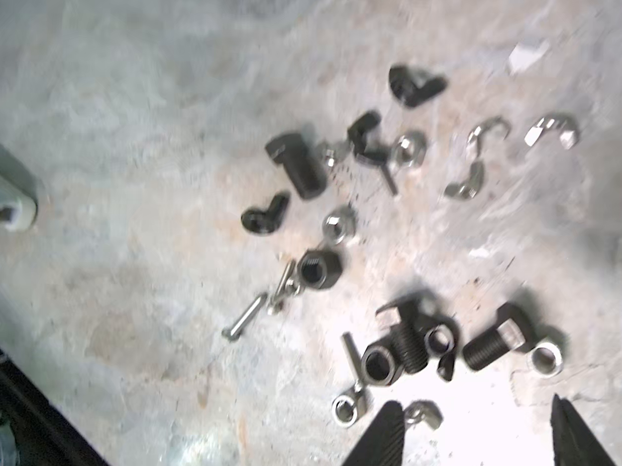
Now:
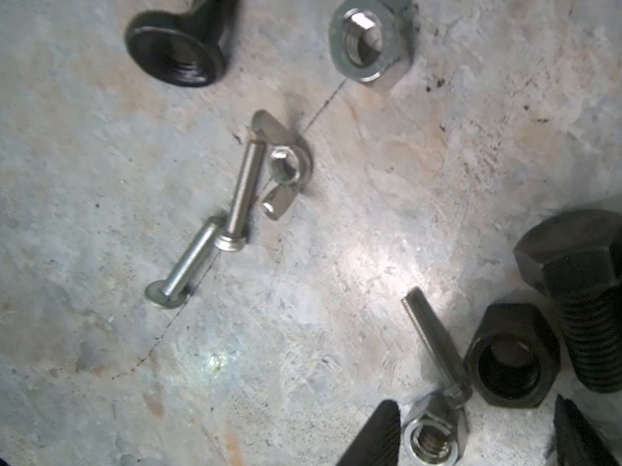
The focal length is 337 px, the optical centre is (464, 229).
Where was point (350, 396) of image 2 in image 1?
[310, 391]
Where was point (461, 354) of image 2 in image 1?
[362, 363]
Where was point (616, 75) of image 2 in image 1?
[427, 244]
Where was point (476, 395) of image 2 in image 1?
[367, 383]
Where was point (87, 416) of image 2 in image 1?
[159, 408]
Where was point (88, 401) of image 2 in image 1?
[163, 398]
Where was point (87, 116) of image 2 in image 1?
[209, 242]
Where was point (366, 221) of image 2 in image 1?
[329, 298]
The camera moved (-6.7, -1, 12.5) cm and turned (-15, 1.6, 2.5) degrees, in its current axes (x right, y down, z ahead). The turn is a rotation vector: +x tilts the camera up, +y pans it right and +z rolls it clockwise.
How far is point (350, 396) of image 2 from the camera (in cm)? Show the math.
In image 1: (310, 391)
Lens distortion: small, but non-square pixels can throw off triangulation
Depth by eye ~ 11.8 cm
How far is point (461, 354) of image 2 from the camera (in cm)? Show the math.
In image 1: (362, 363)
Lens distortion: small, but non-square pixels can throw off triangulation
Depth by eye ~ 10.5 cm
